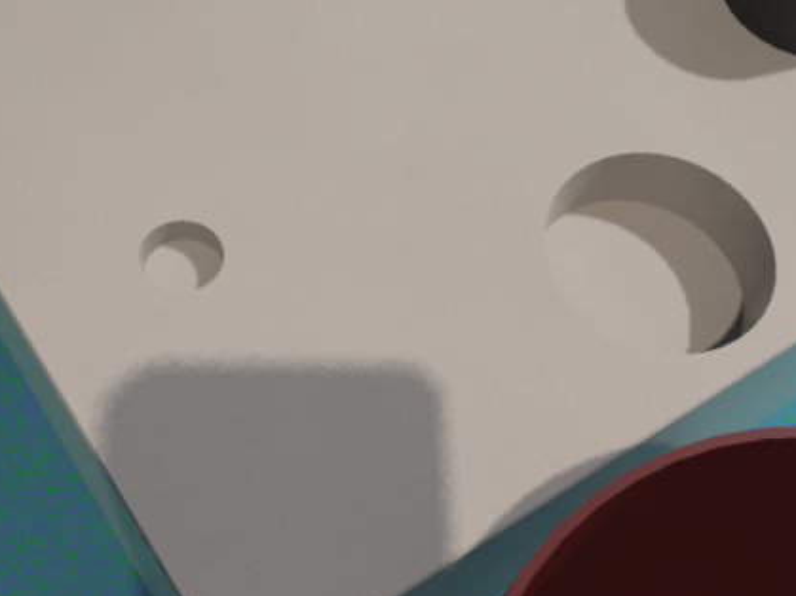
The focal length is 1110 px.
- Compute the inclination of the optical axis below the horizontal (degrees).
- 59°
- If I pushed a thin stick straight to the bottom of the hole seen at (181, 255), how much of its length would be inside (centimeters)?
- 0.5 centimeters
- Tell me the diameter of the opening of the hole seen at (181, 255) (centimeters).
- 1.3 centimeters
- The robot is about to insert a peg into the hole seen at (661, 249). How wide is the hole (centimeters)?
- 3.9 centimeters
